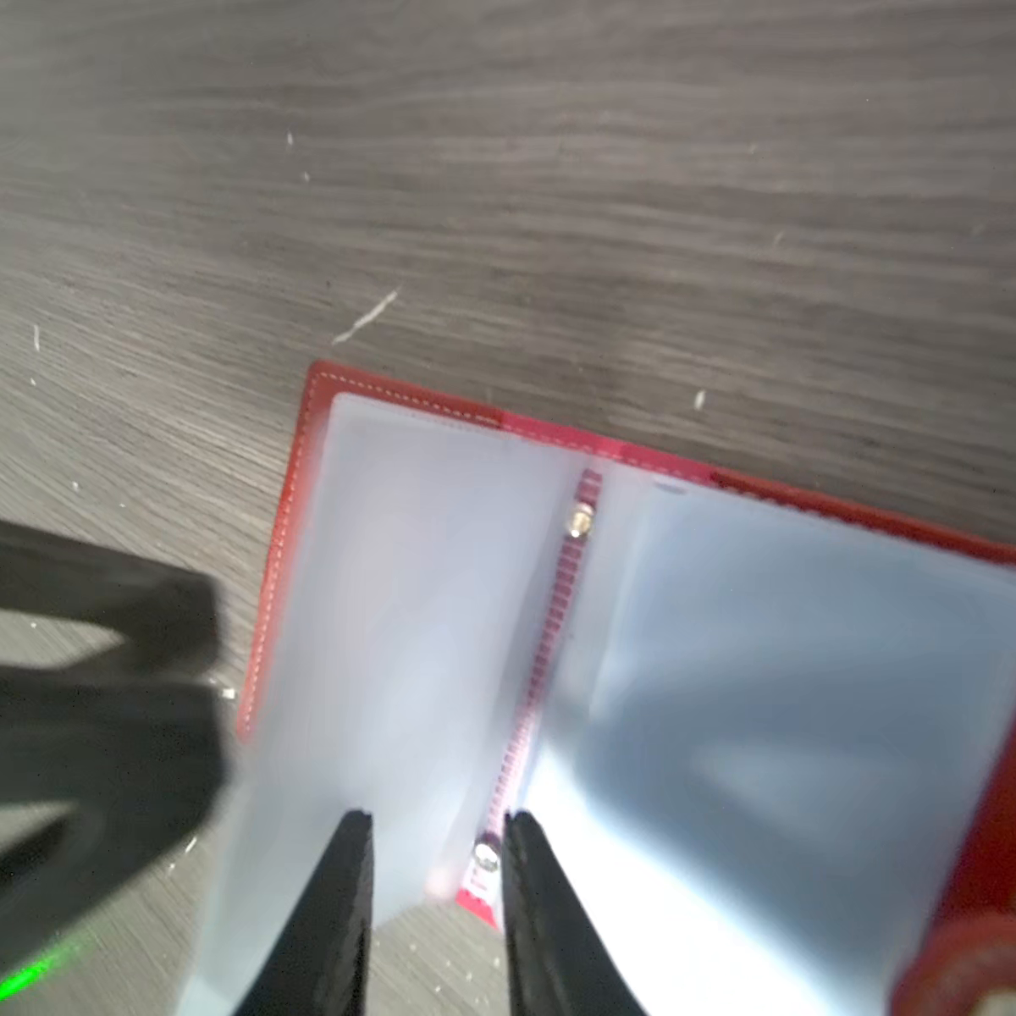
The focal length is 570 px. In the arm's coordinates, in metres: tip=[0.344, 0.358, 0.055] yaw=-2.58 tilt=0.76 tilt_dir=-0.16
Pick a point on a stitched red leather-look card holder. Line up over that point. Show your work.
Stitched red leather-look card holder: at (809, 710)
Going straight down, the gripper lands at: (530, 764)
Offset right in the picture: about 0.050 m
Offset up in the picture: about 0.019 m
Picture right, in the arm's axes = (cos(yaw), sin(yaw)) = (cos(-2.58), sin(-2.58)) = (-0.846, -0.533)
Picture up, in the arm's axes = (-sin(yaw), cos(yaw)) = (0.533, -0.846)
Move = offset right * picture right + offset up * picture up = 0.050 * (-0.846, -0.533) + 0.019 * (0.533, -0.846) = (-0.032, -0.043) m
Target = tip + move = (0.344, 0.358) + (-0.032, -0.043) = (0.312, 0.315) m
Length of the move = sqrt((-0.032)^2 + (-0.043)^2) = 0.054 m
Lined up already (within 0.02 m)? 0.054 >= 0.02, so no
